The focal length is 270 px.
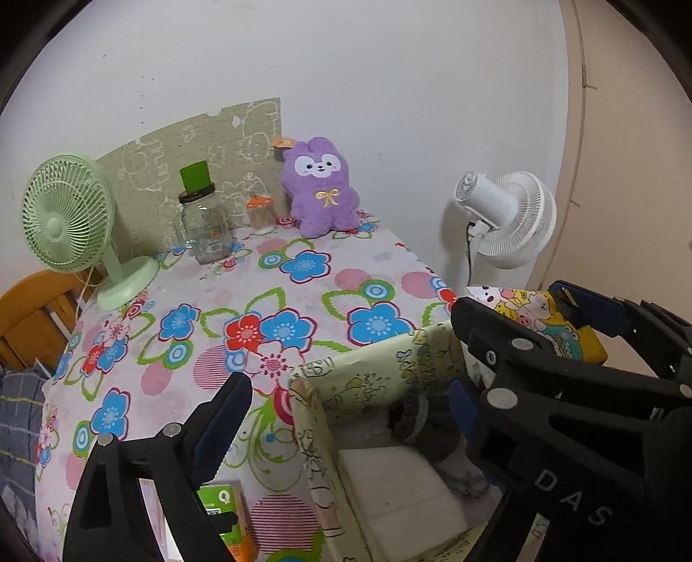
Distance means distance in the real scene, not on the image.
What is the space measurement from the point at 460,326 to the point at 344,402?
4.39 inches

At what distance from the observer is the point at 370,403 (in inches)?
7.65

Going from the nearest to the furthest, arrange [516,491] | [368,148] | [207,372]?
[516,491]
[207,372]
[368,148]

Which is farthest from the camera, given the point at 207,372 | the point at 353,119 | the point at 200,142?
the point at 353,119

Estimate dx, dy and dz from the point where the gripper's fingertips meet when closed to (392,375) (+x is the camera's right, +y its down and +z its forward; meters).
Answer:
(0.030, 0.016, 0.049)

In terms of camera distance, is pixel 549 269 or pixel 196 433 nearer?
pixel 196 433

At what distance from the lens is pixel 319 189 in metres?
0.458

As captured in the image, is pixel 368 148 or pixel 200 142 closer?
pixel 200 142

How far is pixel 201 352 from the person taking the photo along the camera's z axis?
29.1 centimetres

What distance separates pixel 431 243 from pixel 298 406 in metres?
0.762

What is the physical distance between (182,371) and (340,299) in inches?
8.87

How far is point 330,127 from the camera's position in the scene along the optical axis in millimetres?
496

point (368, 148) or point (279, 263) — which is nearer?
point (279, 263)

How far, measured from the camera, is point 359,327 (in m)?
0.313

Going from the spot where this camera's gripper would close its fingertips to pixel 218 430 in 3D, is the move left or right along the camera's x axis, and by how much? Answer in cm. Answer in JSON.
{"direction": "left", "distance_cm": 4.5}

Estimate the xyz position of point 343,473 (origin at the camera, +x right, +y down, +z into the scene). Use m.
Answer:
(-0.003, 0.105, 0.139)

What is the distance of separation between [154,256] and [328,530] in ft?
2.159

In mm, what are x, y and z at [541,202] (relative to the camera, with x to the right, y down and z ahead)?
(457, -236, 477)

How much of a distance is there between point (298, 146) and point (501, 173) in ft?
2.191

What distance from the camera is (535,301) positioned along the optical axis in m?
0.108

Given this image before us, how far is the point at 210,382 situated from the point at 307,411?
0.181 m

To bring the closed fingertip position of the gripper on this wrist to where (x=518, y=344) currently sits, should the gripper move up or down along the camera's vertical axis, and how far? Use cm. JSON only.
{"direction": "up", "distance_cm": 2.2}

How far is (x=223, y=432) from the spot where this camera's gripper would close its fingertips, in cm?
6.9

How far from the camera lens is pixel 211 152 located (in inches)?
17.30

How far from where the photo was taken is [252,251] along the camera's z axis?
469mm

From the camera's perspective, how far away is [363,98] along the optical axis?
1.543ft

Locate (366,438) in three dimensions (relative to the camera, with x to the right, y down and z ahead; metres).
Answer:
(0.014, 0.108, 0.192)
